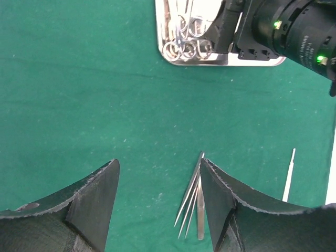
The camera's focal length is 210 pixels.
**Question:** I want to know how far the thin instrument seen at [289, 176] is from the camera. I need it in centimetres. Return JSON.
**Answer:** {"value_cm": 41.5}

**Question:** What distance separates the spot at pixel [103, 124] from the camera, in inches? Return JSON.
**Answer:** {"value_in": 11.5}

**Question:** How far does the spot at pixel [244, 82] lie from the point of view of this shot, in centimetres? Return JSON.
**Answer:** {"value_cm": 35.9}

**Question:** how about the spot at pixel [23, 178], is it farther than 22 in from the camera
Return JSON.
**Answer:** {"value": false}

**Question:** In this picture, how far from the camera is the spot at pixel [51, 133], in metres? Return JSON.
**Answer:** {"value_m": 0.272}

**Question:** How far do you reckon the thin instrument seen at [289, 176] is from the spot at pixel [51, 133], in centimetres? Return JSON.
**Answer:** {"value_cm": 43.7}

